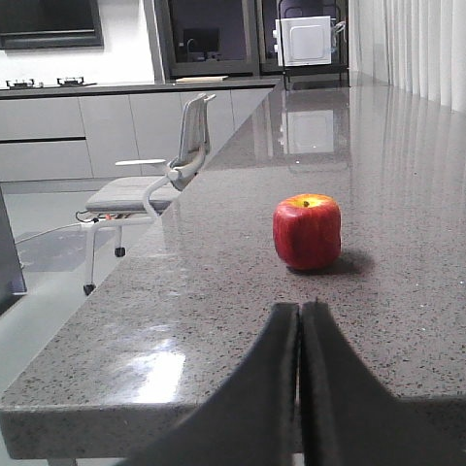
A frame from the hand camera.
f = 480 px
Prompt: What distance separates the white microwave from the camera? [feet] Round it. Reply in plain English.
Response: It's 9 ft away.

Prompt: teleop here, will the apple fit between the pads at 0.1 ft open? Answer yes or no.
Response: no

